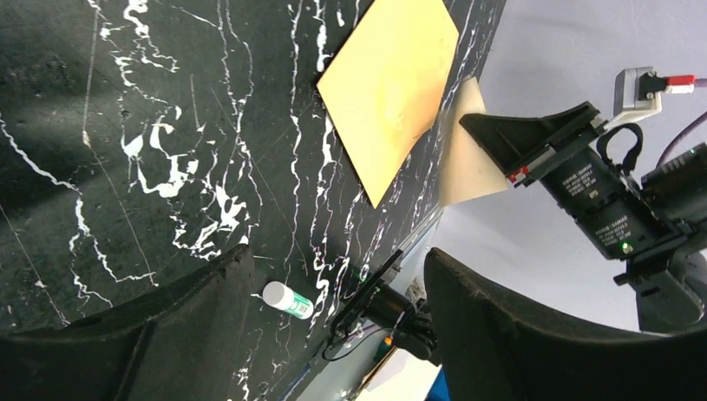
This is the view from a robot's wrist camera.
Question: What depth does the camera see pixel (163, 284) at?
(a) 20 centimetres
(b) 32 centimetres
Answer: (a) 20 centimetres

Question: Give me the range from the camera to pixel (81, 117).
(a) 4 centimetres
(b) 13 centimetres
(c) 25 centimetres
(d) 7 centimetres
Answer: (b) 13 centimetres

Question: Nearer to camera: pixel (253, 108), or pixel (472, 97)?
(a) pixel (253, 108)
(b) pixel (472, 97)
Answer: (a) pixel (253, 108)

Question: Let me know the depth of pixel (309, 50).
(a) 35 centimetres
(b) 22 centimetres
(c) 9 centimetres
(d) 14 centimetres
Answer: (b) 22 centimetres

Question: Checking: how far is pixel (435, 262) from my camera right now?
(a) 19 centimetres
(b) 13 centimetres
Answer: (b) 13 centimetres

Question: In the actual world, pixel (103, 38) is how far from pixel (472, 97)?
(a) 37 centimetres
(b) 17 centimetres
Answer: (a) 37 centimetres

